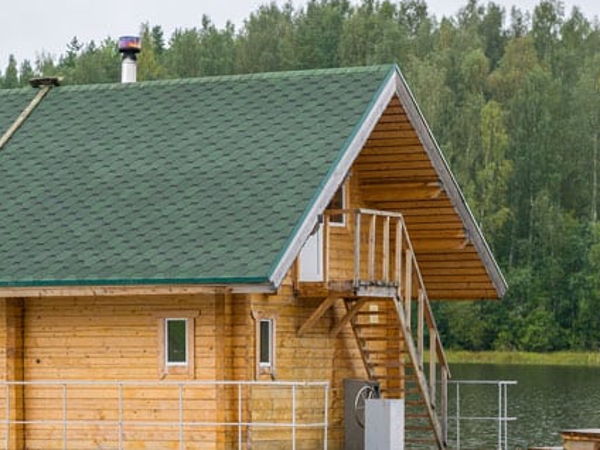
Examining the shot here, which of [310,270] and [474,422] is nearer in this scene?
[310,270]

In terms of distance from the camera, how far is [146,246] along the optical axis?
93.6 ft

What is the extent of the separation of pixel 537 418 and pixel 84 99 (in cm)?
2213

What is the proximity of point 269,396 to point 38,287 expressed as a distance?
3.72m

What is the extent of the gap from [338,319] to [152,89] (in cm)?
556

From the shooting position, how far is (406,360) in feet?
105

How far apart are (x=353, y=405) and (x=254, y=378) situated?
2974 mm

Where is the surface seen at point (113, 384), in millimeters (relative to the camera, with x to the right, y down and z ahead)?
(-2716, 2322, 28836)

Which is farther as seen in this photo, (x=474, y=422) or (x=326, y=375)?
(x=474, y=422)

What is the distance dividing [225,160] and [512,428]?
20.2 metres

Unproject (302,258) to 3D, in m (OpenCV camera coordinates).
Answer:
(0.03, 0.50, 29.88)

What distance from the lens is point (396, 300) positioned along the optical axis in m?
30.1

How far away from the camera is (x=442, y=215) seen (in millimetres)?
32471

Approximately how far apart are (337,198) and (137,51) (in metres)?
5.82

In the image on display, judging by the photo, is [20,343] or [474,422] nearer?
[20,343]

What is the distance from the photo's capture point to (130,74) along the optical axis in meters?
34.3

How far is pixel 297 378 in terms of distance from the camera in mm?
29736

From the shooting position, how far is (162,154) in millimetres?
31374

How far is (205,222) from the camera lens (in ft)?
94.4

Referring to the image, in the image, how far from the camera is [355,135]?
29.4 meters

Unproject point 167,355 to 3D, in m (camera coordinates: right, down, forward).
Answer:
(-1.92, 1.90, 28.72)
